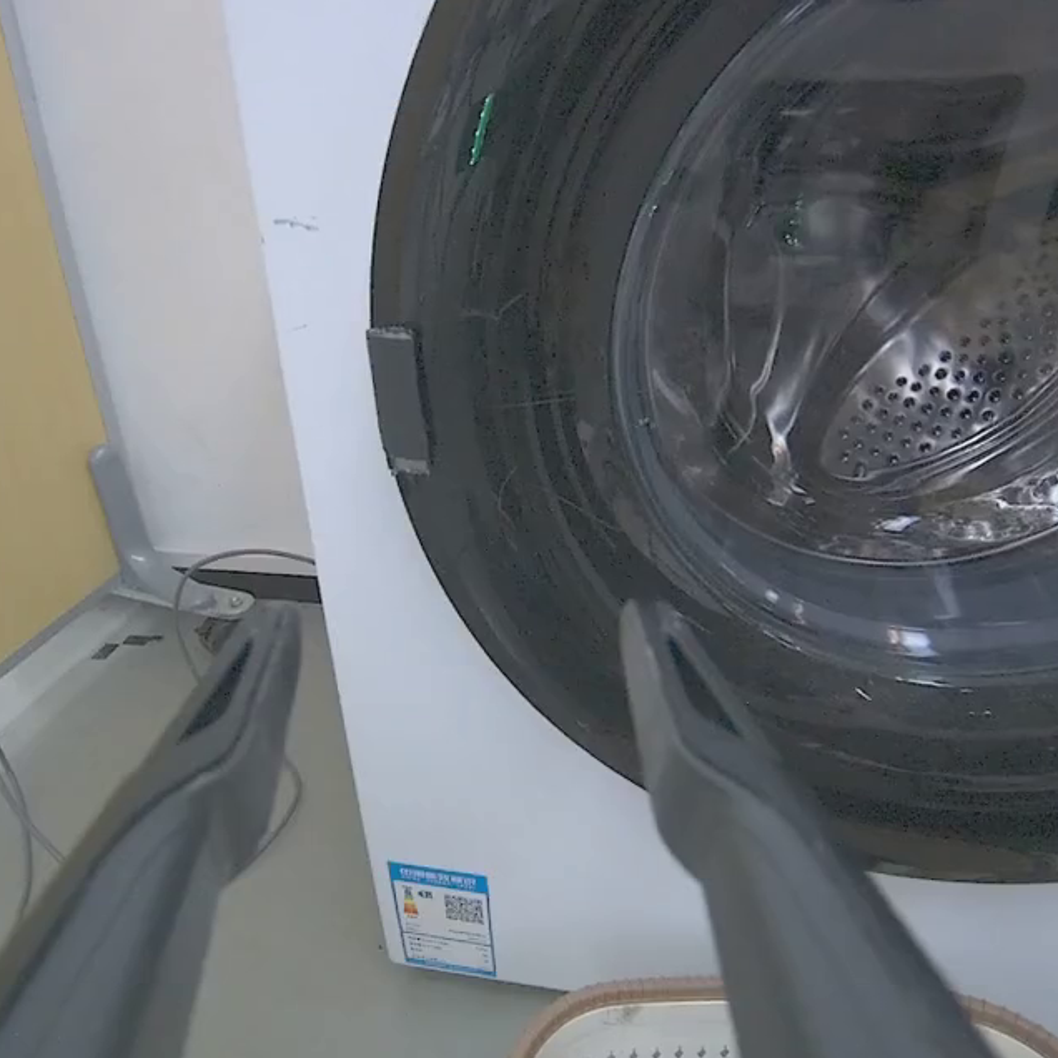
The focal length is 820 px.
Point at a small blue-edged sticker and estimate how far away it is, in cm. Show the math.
Location: (443, 900)
Edges: (396, 919), (489, 919)
Apparent size = 489 - 396 = 93 px
Real size ≈ 6.8 cm
Depth = focal length · real size / apparent size = 820 · 6.8 / 93 = 60.0 cm
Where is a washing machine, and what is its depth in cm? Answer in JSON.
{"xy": [945, 335], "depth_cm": 35.4}
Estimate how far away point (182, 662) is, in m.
1.048
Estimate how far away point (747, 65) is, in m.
0.296
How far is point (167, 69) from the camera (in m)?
0.858
